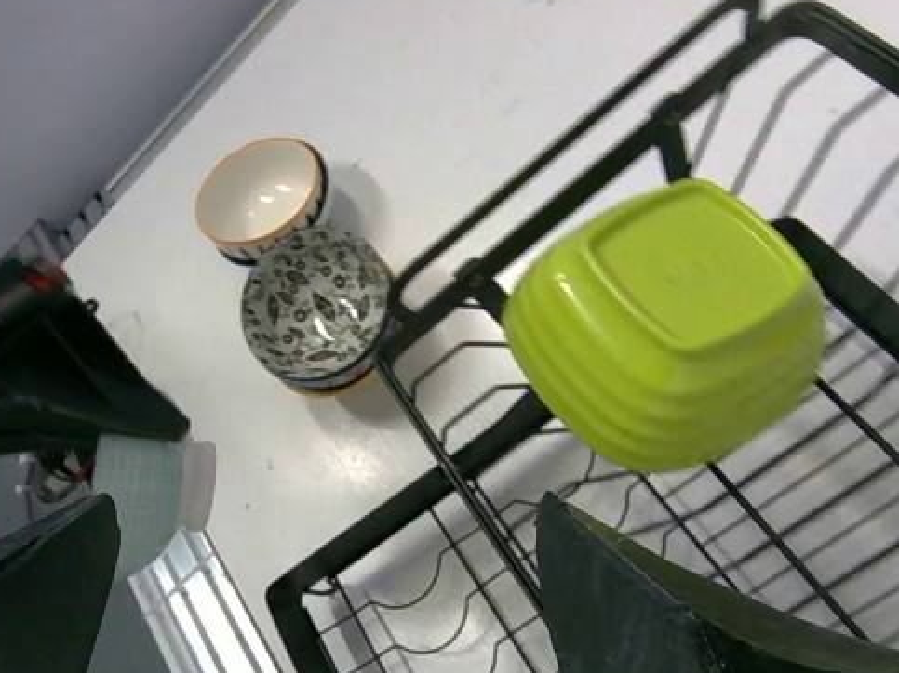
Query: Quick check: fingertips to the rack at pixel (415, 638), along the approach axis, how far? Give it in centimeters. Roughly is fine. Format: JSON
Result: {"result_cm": 13}
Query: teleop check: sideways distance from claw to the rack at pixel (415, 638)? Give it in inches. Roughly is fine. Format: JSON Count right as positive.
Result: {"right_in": 2}
